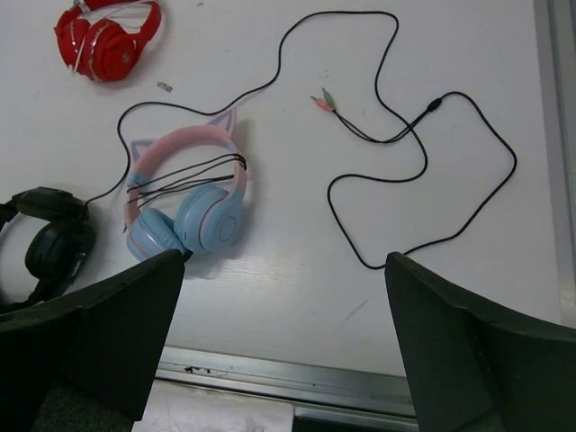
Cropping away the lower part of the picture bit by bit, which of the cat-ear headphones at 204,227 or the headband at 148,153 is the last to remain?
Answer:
The headband.
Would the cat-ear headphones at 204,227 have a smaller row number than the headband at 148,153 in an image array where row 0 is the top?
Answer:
No.
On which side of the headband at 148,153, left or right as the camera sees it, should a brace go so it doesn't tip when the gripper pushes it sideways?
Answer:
Left.
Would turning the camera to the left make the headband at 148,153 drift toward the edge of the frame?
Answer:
No.
